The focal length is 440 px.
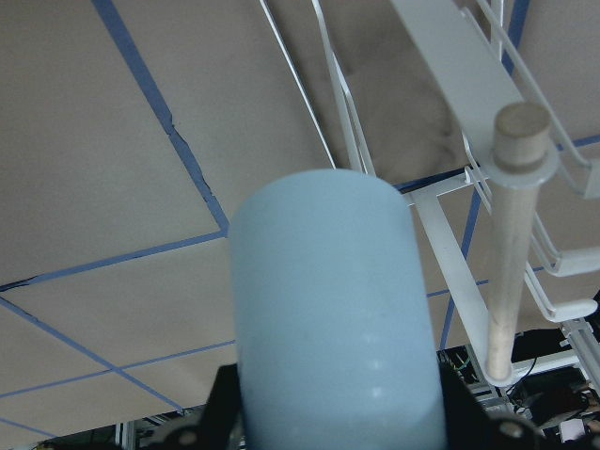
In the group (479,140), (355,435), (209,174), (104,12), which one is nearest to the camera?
(355,435)

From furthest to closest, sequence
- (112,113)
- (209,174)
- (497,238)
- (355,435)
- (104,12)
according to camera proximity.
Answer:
(209,174) > (112,113) > (104,12) > (497,238) > (355,435)

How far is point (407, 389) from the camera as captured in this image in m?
0.112

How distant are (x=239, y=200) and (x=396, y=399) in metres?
0.278

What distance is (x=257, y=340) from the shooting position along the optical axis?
0.122m

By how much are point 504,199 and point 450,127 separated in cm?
22.9

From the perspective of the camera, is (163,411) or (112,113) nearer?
(112,113)

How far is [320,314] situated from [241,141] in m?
0.227

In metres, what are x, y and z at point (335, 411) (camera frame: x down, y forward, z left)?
(0.046, 0.108, -0.009)

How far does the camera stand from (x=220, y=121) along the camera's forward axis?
304mm

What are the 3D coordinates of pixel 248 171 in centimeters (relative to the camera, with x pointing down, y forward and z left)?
(-4.2, 34.6, 4.0)

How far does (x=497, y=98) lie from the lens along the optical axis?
13.4cm

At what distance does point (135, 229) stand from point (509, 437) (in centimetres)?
33.8

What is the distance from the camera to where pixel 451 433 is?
0.120m

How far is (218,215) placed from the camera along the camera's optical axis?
0.380 meters

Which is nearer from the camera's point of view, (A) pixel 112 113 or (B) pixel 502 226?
(B) pixel 502 226

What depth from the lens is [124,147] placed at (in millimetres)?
308

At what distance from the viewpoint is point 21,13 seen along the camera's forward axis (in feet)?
0.748

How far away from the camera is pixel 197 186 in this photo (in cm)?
34.9

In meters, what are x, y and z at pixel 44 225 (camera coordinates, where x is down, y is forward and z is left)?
(0.000, 0.357, 0.208)

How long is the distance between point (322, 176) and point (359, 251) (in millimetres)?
25

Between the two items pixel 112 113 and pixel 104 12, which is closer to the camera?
pixel 104 12

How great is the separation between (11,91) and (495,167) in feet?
0.898
